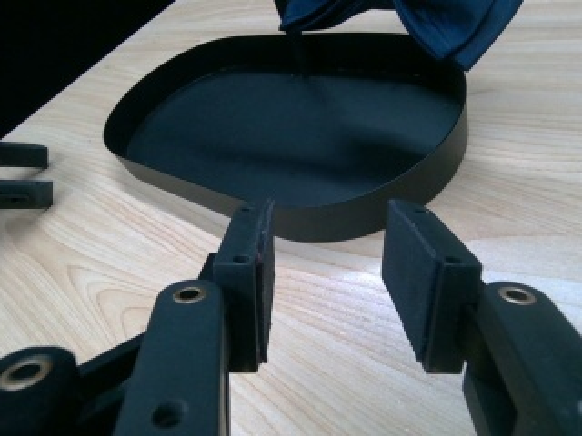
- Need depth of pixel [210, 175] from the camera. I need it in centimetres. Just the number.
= 28.3
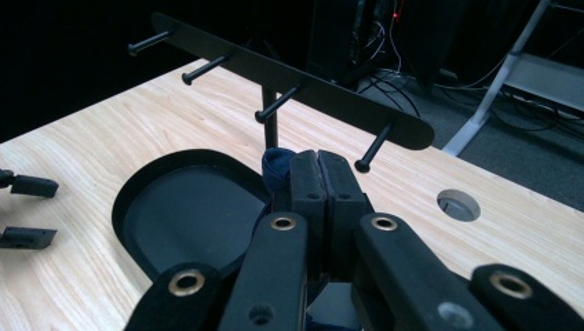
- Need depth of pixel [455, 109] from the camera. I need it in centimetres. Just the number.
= 161.7
